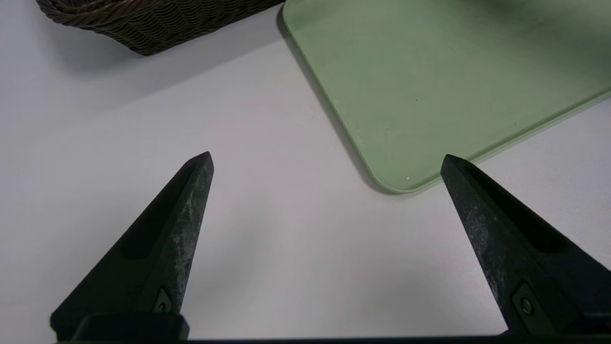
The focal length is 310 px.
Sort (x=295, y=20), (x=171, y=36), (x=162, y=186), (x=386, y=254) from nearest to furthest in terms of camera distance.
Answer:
(x=386, y=254), (x=162, y=186), (x=171, y=36), (x=295, y=20)

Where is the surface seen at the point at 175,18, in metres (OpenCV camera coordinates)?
(-0.132, -0.159, 0.312)

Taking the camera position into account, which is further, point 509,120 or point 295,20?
point 295,20

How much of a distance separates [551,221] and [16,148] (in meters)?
0.548

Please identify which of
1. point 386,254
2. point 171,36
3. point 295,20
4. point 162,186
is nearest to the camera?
point 386,254

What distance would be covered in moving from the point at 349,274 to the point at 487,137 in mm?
198

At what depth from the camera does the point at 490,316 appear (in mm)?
267

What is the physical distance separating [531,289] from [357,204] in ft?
0.733

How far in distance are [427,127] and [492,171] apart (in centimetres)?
7.6

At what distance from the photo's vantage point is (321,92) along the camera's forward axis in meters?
0.337

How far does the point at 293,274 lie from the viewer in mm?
282

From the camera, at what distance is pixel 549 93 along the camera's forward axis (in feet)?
1.073

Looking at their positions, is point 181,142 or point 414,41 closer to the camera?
point 181,142

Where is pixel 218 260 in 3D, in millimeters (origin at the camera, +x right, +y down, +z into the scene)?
(-81, 81, 287)

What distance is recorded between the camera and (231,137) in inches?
12.71

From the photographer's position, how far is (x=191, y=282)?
28.2 centimetres

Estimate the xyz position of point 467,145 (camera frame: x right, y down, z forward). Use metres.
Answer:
(0.165, -0.029, 0.312)

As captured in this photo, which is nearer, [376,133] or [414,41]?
[376,133]

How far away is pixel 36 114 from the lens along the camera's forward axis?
1.105ft

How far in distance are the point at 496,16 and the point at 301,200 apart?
31.7 cm

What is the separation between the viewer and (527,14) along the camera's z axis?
35.7cm

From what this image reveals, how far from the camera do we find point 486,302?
270mm

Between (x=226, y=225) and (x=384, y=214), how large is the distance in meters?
0.153
